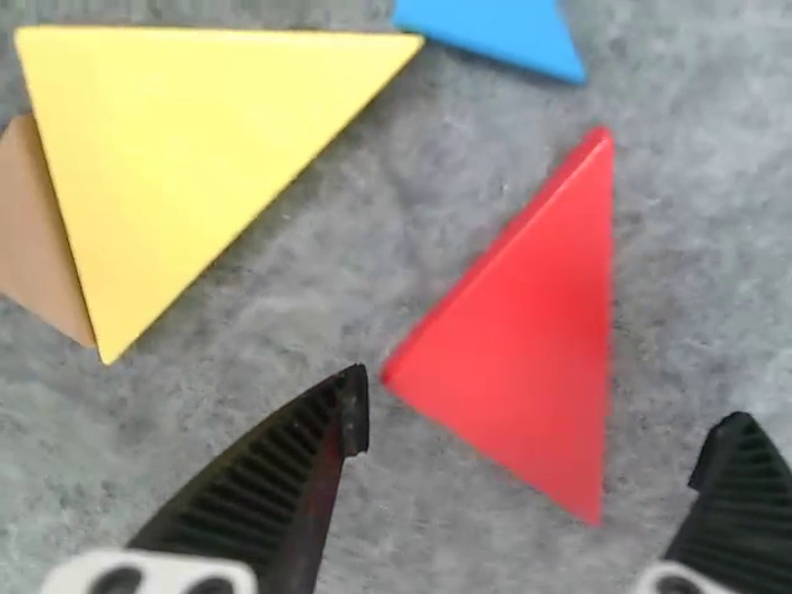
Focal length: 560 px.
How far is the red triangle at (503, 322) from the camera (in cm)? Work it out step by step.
Physical size ~ 4.1 cm
Endpoints: (422, 321), (609, 325)
Size in pixels = sqrt((609 - 422)**2 + (325 - 321)**2) = 187 px
Distance from the camera = focal length * physical size / size in pixels = 560 * 4.1 / 187 = 12.3 cm
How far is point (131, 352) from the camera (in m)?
0.13
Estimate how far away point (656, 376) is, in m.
0.13
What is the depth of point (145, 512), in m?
0.16
